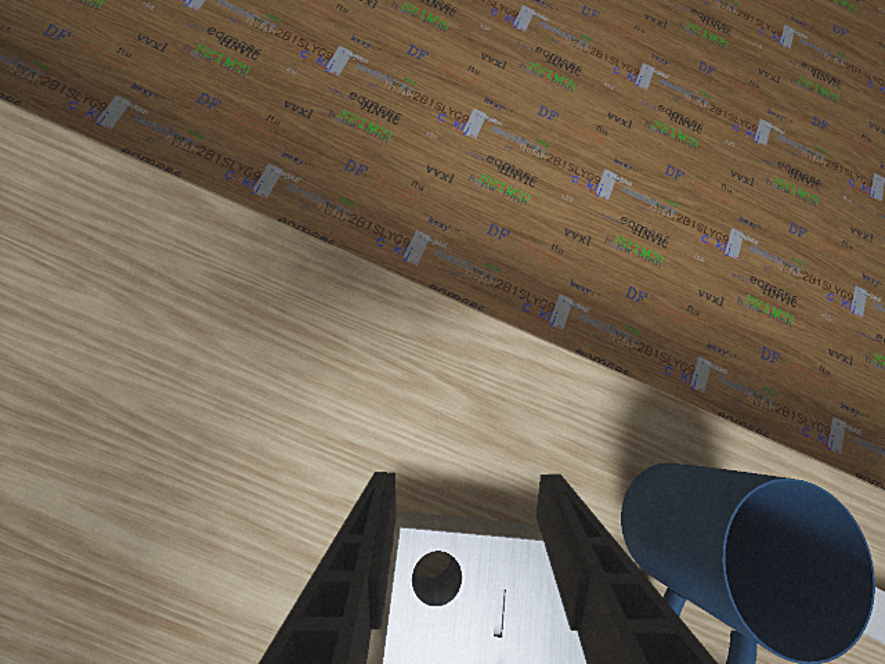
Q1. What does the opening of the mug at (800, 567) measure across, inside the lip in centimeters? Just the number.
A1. 7.2

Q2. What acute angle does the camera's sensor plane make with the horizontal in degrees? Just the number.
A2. 14

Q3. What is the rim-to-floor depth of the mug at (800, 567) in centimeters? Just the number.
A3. 7.7

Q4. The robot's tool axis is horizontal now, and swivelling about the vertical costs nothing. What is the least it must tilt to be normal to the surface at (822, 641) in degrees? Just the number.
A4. 0

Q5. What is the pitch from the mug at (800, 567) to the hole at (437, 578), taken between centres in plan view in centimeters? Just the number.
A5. 15.5

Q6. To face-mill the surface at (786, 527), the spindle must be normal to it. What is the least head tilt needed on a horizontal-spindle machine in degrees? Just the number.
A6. 1

